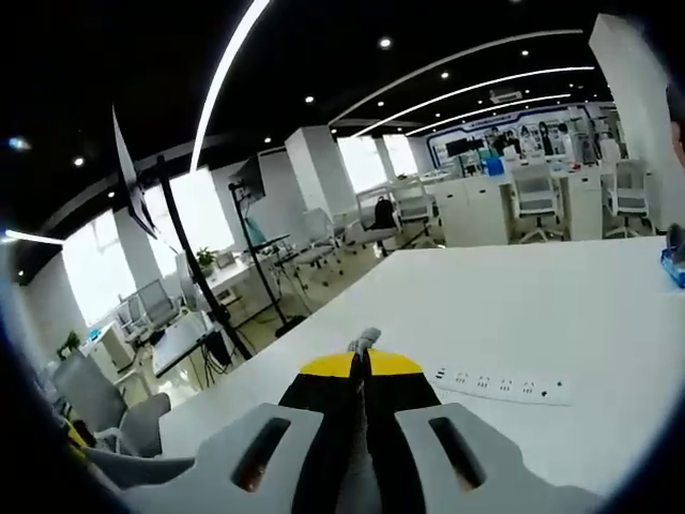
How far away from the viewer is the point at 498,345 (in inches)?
13.86

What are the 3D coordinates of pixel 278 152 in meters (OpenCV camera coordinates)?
(-1.792, -2.318, 4.835)

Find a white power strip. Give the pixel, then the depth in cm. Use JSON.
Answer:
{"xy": [500, 386], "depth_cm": 26.8}

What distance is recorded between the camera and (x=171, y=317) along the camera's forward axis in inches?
93.08

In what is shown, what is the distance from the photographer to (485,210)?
2169 millimetres

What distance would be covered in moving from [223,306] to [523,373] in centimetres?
92.8

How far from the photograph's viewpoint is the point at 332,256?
4198 mm

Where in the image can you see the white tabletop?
[557,321]

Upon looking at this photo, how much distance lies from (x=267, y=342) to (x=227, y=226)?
299.0cm

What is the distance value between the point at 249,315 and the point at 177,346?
2513mm

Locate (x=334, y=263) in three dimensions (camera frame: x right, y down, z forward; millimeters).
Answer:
(-329, 226, 3761)

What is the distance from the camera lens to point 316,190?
439.1cm

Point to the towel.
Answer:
(365, 341)

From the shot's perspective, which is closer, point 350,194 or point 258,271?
point 258,271

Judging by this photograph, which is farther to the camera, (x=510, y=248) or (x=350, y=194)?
(x=350, y=194)

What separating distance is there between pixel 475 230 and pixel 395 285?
2.06 meters

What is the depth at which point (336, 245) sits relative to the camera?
3327 millimetres

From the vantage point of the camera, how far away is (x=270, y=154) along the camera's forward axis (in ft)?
15.46

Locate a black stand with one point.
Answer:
[198, 281]

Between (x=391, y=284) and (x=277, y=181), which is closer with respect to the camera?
(x=391, y=284)

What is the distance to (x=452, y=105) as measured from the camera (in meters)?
4.74
